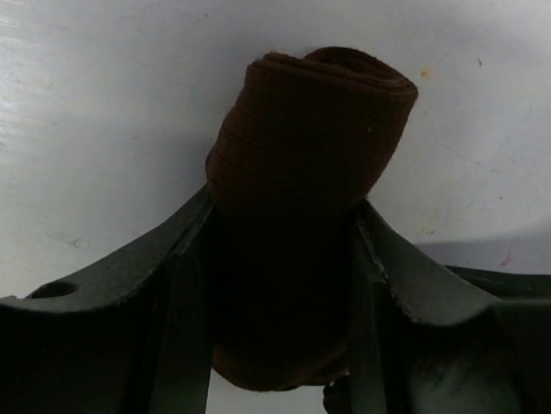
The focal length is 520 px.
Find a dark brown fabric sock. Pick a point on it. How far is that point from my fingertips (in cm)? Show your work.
Where the fingertips would meet: at (284, 196), depth ≈ 14.9 cm
Dark brown fabric sock: at (311, 130), depth ≈ 11.5 cm
Forward = object depth − fingertip depth = 11.5 − 14.9 = -3.4 cm
Right of the fingertips ≈ 0.7 cm
Down from the fingertips ≈ -1.9 cm
Total distance = √(forward² + right² + down²) = √((-3.4)² + 0.7² + (-1.9)²) = 4.0 cm
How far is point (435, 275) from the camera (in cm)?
8.4
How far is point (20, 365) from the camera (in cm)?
4.7
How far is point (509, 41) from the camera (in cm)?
18.1
